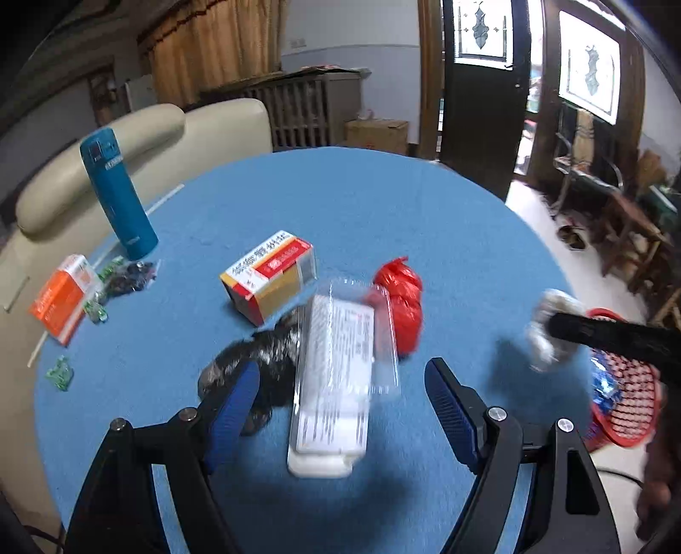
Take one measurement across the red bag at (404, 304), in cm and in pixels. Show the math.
Physical span: about 6.9 cm
Opposite edges: (390, 261), (418, 343)
Span in pixels = sqrt((418 - 390)^2 + (343 - 261)^2) = 87 px
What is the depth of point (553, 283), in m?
0.250
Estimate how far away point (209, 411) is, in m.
0.071
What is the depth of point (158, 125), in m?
0.433
